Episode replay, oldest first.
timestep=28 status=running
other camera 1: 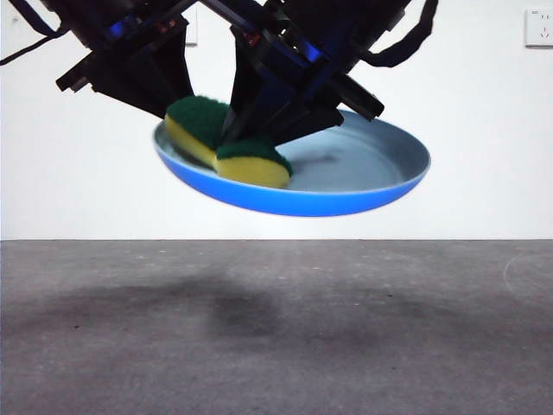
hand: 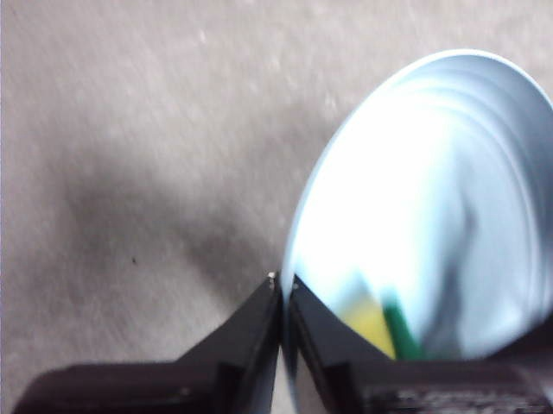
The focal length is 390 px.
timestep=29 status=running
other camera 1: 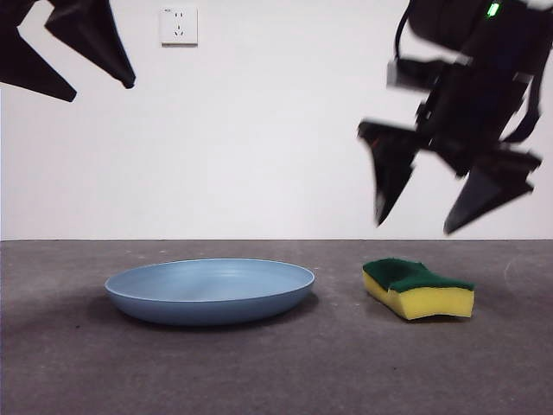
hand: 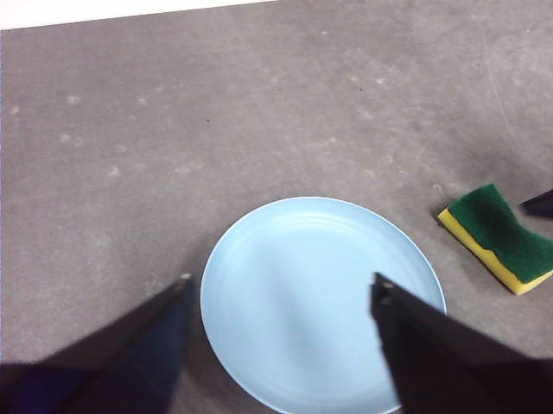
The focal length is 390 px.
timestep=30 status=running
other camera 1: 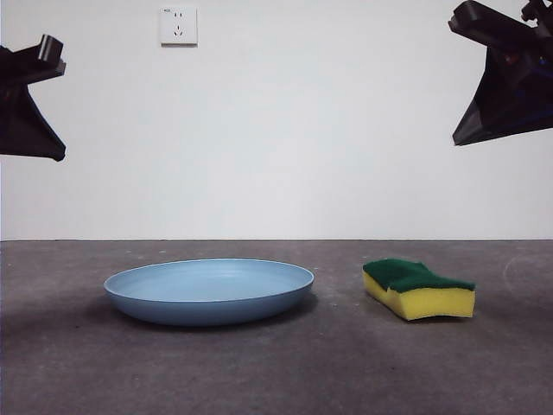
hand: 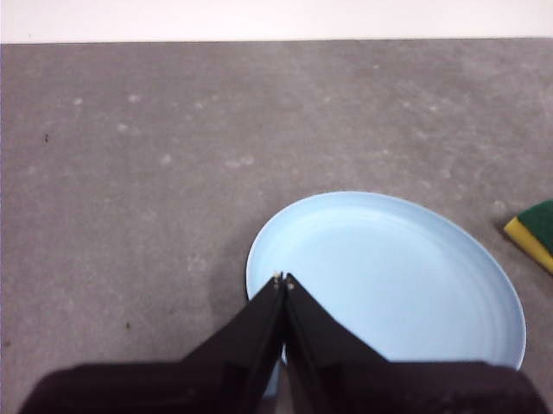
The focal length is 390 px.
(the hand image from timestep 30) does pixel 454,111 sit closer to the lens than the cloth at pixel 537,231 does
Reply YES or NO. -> NO.
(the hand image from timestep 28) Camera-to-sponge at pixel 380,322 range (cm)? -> The sponge at pixel 380,322 sits about 17.0 centimetres away.
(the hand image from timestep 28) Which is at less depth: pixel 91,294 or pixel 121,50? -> That would be pixel 91,294.
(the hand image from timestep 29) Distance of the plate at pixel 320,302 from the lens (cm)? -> Roughly 34.0 centimetres from the viewpoint.
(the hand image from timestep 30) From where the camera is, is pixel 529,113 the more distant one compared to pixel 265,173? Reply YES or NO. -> YES.
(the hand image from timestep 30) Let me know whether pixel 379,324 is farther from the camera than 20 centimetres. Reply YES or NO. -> YES.
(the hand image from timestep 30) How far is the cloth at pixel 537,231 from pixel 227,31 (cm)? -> I'd say 56.4 centimetres.
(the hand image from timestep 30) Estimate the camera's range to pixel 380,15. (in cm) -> Around 75.3 centimetres.
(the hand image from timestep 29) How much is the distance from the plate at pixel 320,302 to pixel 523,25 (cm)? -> Just about 75.8 centimetres.
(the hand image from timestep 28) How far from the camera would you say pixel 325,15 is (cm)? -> Looks like 43.2 centimetres.
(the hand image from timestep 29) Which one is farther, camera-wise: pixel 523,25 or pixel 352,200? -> The more distant is pixel 523,25.
